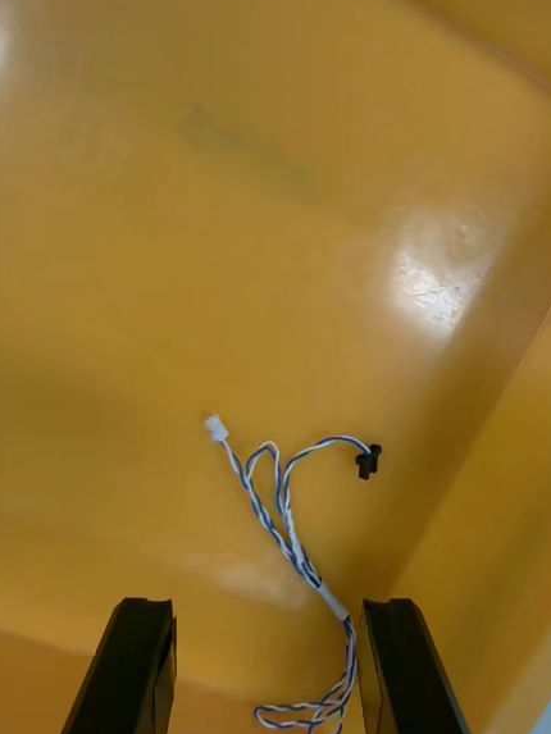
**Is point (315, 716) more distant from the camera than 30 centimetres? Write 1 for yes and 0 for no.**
0

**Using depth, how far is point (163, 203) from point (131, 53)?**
4.6 centimetres.

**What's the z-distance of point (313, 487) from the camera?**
19.8 centimetres.

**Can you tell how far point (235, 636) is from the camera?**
20.9 centimetres.

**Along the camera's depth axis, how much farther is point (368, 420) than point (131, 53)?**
3.8 centimetres.

